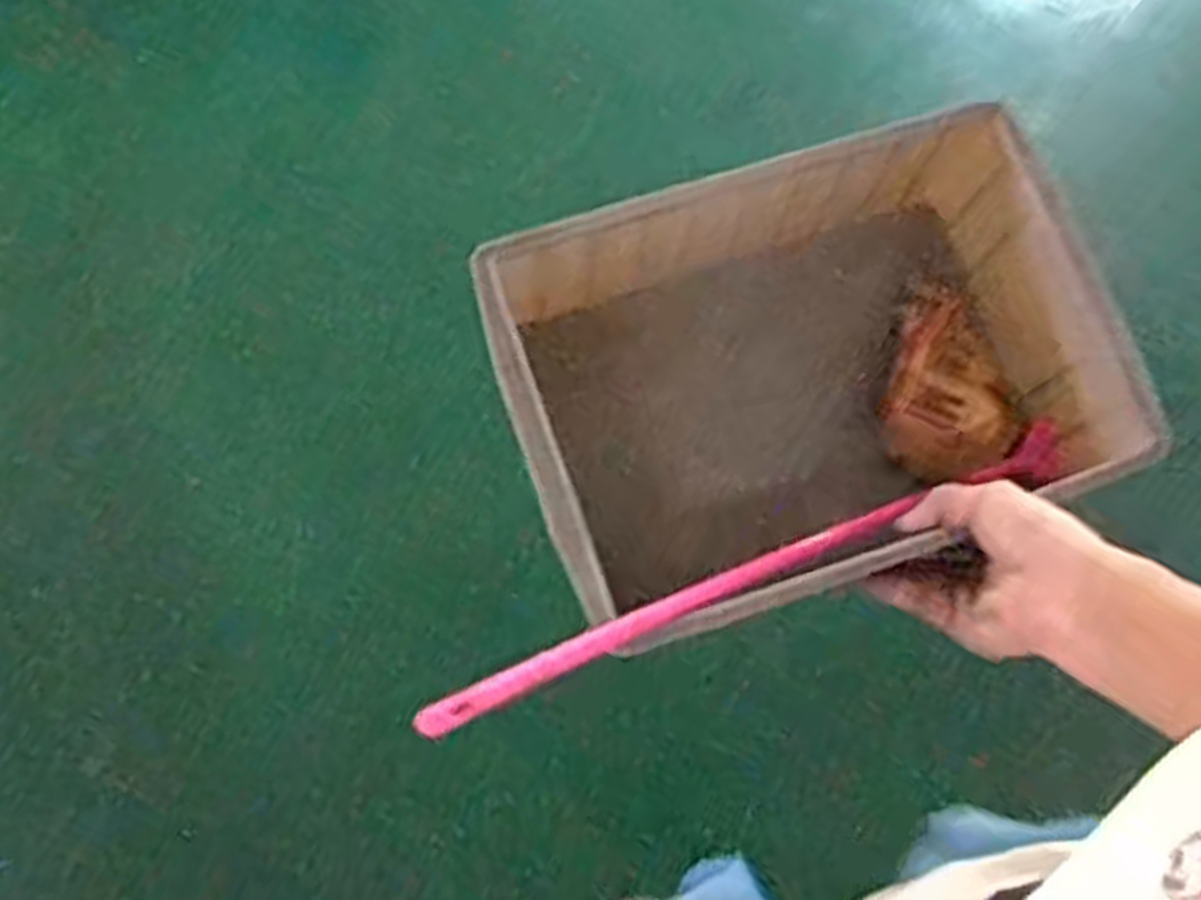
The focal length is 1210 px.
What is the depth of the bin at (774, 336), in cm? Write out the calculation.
Endpoints: (527, 468), (1104, 278)
Real size ≈ 31.7 cm
Size in the image = √((1104 − 527)² + (468 − 278)²) = 607 px
Depth = focal length × real size ÷ size in the image = 1210 × 31.7 ÷ 607 = 63.2 cm
